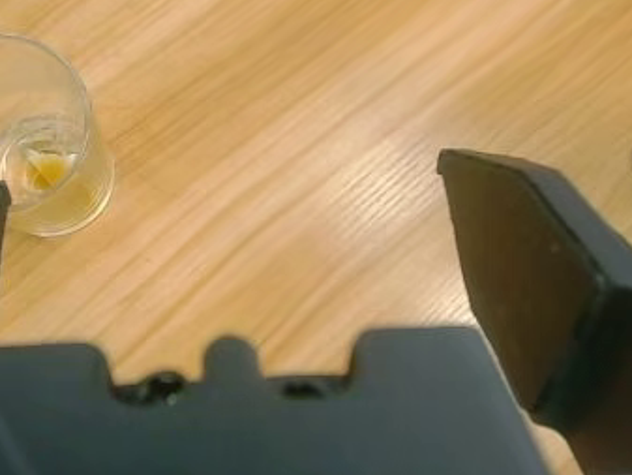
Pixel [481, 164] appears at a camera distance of 110 mm.
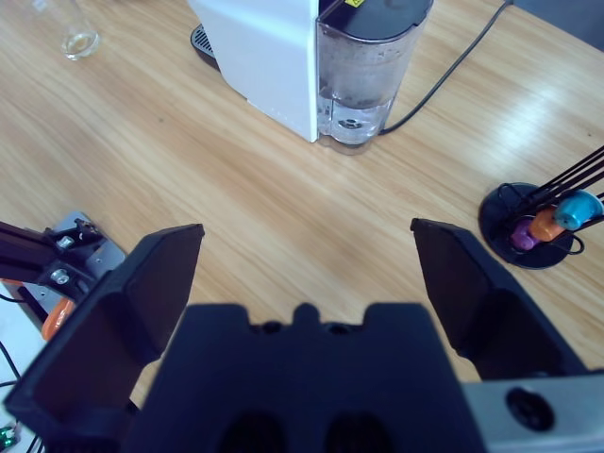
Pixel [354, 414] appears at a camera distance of 42 mm.
